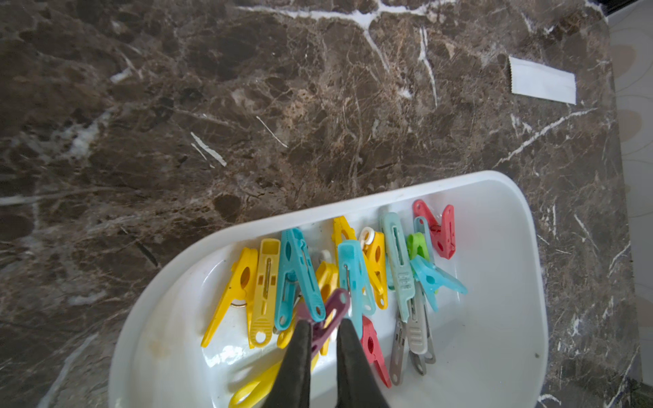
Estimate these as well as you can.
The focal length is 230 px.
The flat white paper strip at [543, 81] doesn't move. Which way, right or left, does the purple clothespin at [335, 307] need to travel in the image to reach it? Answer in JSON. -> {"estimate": "right"}
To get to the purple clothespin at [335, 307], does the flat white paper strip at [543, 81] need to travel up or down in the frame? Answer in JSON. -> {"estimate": "down"}
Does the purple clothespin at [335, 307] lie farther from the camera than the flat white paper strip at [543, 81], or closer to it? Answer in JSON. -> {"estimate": "closer"}
